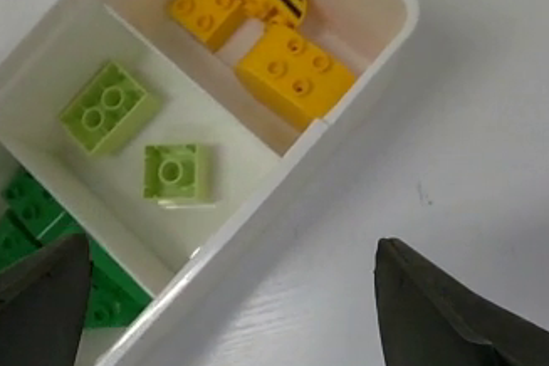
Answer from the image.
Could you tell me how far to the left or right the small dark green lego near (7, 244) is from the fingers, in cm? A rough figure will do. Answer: Roughly 13 cm to the left.
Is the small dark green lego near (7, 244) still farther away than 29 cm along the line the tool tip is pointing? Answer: Nope.
